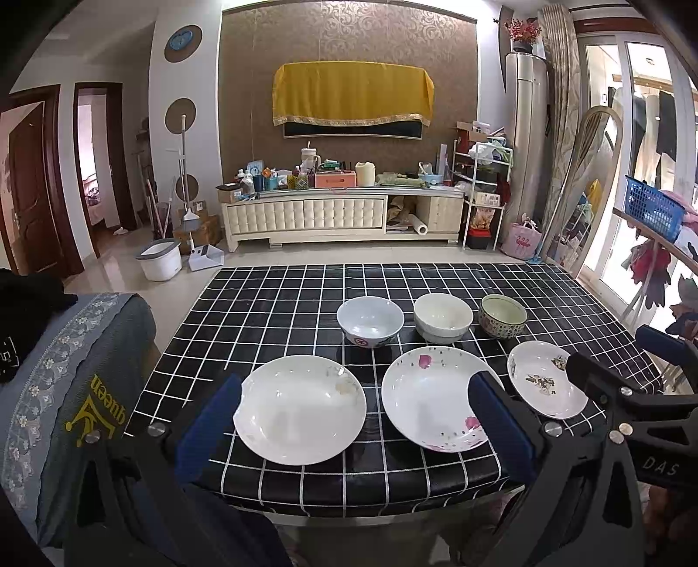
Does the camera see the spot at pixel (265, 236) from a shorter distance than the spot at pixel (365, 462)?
No.
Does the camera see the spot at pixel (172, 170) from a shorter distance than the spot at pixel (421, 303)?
No.
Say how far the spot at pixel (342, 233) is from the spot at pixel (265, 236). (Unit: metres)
0.55
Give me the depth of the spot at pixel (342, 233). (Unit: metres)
1.85
